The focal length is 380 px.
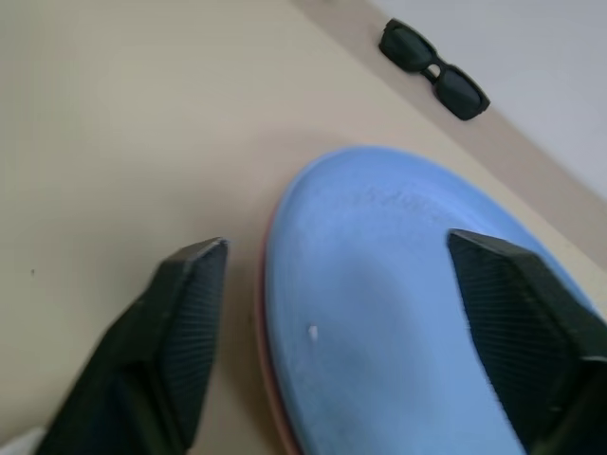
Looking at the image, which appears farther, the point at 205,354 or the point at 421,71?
the point at 421,71

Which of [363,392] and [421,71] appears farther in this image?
[421,71]

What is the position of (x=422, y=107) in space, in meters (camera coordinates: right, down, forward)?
(0.124, -0.122, 0.383)

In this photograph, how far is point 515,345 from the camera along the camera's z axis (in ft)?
0.231

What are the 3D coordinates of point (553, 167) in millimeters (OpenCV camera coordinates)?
(337, -79, 500)

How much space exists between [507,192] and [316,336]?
0.300m

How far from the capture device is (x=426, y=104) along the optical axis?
0.395 m

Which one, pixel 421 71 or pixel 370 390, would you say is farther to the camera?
pixel 421 71

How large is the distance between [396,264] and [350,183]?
0.048m

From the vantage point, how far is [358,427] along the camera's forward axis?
0.124m

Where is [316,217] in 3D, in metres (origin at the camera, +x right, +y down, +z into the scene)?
(0.007, -0.004, 0.171)

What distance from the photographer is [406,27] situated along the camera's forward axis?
40.6 centimetres

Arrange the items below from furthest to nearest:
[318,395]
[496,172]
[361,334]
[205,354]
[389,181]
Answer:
[496,172], [389,181], [361,334], [318,395], [205,354]

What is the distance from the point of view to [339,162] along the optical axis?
18.8 centimetres

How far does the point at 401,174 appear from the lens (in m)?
0.219

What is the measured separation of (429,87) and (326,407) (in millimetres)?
406

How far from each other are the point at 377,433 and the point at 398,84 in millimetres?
351

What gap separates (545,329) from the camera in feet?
0.205

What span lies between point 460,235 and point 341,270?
75 millimetres

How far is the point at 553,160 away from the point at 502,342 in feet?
1.807

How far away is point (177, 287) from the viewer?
0.225 feet

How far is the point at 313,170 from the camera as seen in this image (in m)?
0.171

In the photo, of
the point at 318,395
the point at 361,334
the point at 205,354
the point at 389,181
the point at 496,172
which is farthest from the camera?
the point at 496,172
